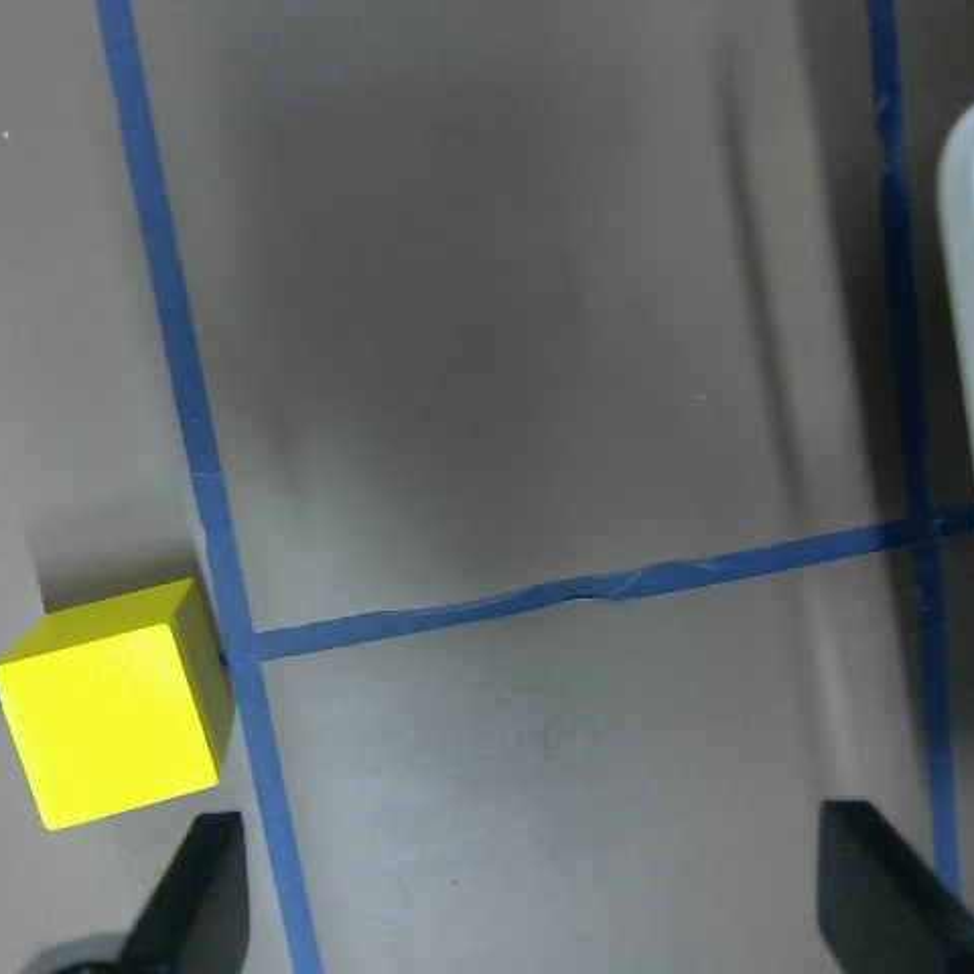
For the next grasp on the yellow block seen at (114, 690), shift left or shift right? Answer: left
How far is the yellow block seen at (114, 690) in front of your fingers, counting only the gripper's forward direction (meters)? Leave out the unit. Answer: 0.096
